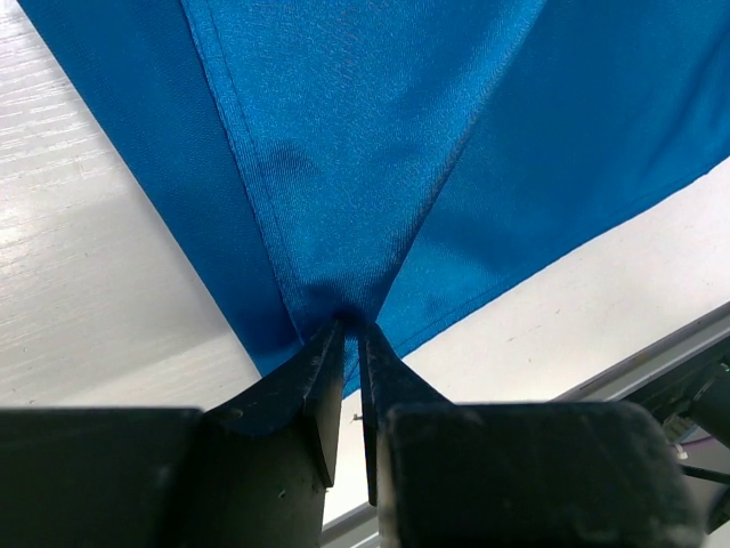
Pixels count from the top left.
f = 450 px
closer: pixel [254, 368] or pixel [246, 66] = Pixel [246, 66]
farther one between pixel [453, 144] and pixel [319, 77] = Pixel [453, 144]
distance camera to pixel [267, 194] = 5.2 in
